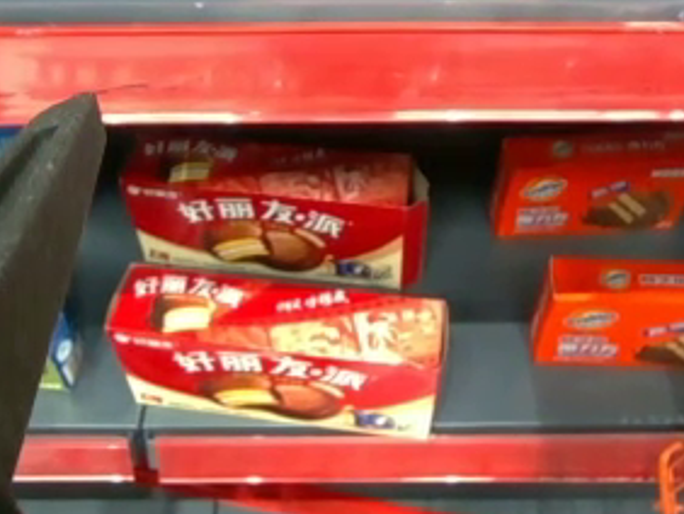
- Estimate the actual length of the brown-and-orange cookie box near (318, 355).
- Estimated 21.9 cm.
